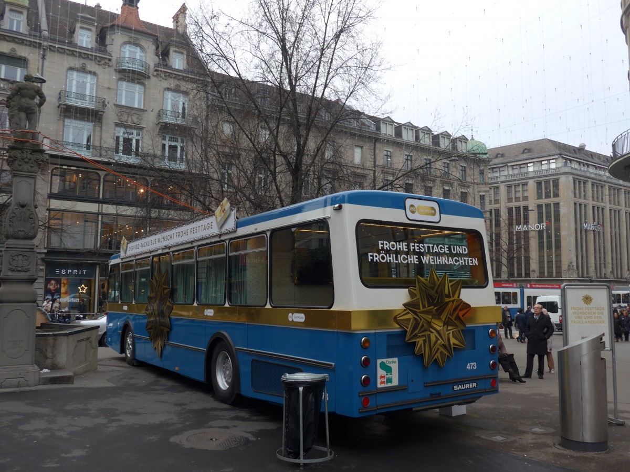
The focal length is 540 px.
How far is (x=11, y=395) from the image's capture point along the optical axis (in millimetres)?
9578

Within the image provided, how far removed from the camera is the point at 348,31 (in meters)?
14.3

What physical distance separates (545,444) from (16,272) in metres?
9.75

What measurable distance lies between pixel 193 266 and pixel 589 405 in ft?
22.5

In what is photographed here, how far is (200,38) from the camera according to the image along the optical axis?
46.2ft

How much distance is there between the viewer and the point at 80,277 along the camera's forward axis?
33.6 m

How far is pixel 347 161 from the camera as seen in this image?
16.2 metres

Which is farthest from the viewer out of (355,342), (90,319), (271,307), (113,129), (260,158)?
(113,129)

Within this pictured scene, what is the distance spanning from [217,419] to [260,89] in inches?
367

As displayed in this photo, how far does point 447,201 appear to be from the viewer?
743 cm

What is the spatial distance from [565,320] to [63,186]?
103ft

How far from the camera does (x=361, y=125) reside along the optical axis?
1627cm

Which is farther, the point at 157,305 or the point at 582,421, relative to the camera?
the point at 157,305

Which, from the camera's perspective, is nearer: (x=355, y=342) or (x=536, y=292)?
(x=355, y=342)

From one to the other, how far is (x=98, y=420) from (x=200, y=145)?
9130mm

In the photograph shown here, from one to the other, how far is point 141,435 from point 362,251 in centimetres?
378

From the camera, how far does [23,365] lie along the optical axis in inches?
408

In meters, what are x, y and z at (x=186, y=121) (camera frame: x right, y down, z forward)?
(-3.76, -3.35, 15.85)

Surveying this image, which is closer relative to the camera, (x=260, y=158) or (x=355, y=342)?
(x=355, y=342)

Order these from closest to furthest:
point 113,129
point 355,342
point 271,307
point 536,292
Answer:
1. point 355,342
2. point 271,307
3. point 113,129
4. point 536,292

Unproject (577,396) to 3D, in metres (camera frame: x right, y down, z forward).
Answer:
(3.10, 1.90, 6.40)

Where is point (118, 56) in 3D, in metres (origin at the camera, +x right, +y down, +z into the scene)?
(-12.87, -11.81, 35.50)

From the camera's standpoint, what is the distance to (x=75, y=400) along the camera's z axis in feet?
30.5
